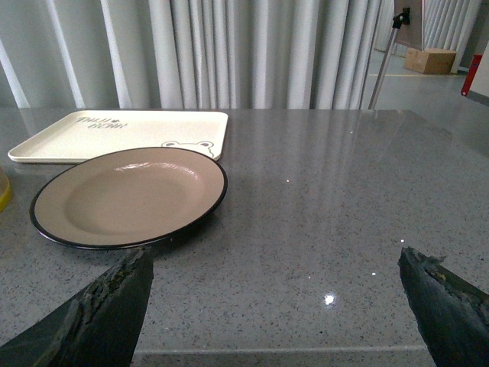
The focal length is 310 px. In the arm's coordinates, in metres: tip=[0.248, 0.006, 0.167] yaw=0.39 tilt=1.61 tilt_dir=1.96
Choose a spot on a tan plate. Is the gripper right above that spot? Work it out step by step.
Tan plate: at (129, 194)
Spot straight below the gripper: below the image
Offset right in the image ~ -0.165 m
Offset up in the image ~ 0.275 m
Image right, in the arm's axes = (cos(yaw), sin(yaw)) = (cos(0.39), sin(0.39)) = (0.925, 0.380)
Image up, in the arm's axes = (-sin(yaw), cos(yaw)) = (-0.380, 0.925)
Move = offset right * image right + offset up * image up = -0.165 * (0.925, 0.380) + 0.275 * (-0.380, 0.925) = (-0.257, 0.192) m
New position = tip + move = (0.248, 0.006) + (-0.257, 0.192) = (-0.009, 0.198) m
Distance to move = sqrt((-0.257)**2 + 0.192**2) = 0.321 m
Lined up (within 0.02 m)? 0.321 >= 0.02, so no
